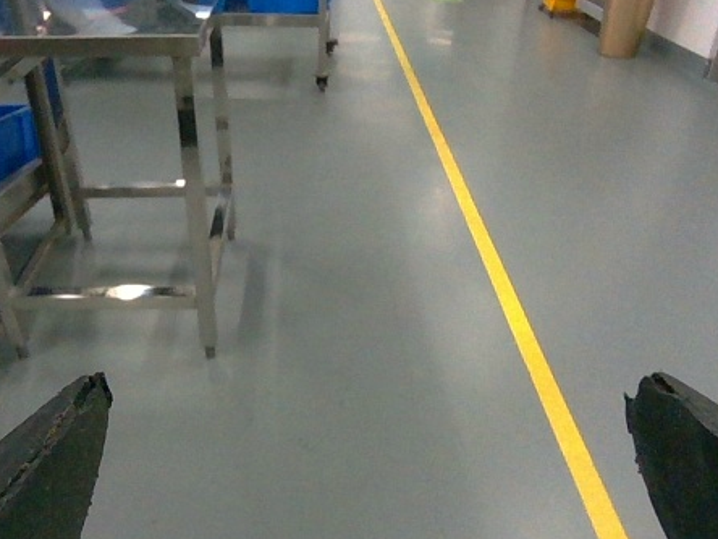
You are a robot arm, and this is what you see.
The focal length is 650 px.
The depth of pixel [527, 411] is 59 in.
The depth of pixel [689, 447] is 4 in.
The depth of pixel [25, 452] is 3 in.
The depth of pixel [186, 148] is 50 in.
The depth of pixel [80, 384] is 4 in.
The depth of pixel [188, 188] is 52 in.
